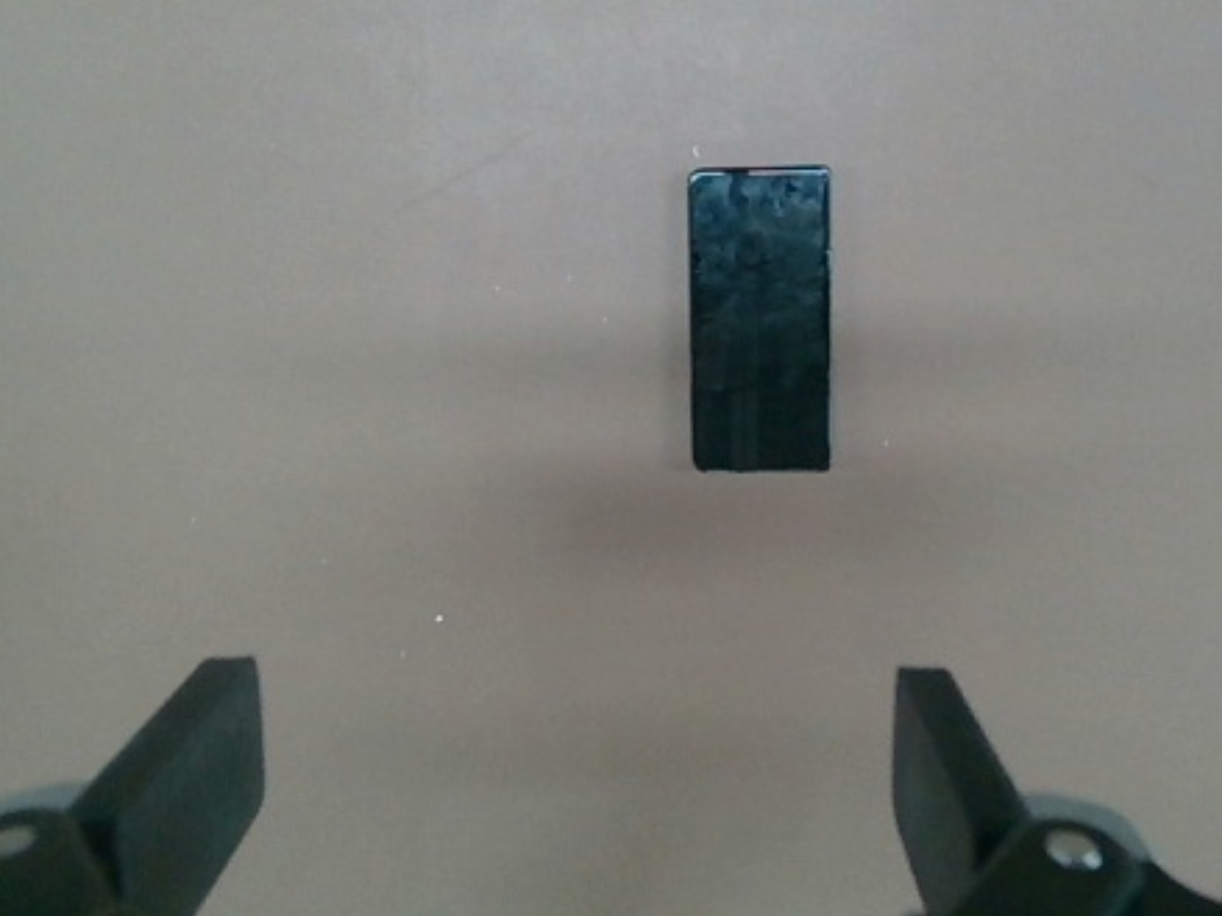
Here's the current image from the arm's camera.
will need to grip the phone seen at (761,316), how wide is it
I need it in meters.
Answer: About 0.070 m across.
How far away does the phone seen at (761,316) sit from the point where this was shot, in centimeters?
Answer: 55.4 cm.
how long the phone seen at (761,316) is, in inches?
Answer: Somewhere around 6.1 in.
